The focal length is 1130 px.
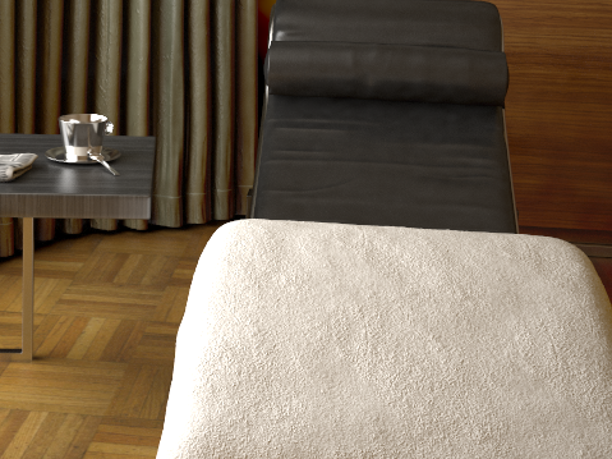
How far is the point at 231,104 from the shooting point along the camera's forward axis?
356 centimetres

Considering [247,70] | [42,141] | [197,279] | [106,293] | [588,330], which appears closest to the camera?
[588,330]

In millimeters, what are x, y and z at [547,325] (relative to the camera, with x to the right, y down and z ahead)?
(335, 129, 1641)

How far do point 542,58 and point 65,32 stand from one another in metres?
1.42

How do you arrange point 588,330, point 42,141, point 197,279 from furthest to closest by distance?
point 42,141 > point 197,279 > point 588,330

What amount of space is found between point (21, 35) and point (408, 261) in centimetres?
173

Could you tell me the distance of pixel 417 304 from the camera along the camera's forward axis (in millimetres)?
1665

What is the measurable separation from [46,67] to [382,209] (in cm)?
123

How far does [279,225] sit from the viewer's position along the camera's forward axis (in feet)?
6.11

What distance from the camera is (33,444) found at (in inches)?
86.8

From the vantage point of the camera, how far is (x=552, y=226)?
3.50 meters

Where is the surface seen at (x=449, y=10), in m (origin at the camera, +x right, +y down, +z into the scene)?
(0.36, -0.54, 2.80)

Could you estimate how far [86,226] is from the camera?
357cm

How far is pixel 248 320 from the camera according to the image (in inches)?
64.0

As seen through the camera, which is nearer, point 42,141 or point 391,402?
point 391,402

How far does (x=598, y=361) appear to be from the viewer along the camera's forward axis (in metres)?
1.59

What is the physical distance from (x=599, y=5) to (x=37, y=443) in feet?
6.73

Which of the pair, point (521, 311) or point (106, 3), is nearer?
point (521, 311)

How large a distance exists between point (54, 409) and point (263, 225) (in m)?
0.76

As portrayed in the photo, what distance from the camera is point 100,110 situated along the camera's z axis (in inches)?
133

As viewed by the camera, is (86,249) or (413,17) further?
(86,249)

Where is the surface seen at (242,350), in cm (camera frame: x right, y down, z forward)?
(-9, 16, 158)

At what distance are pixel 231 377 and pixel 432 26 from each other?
1.47 meters
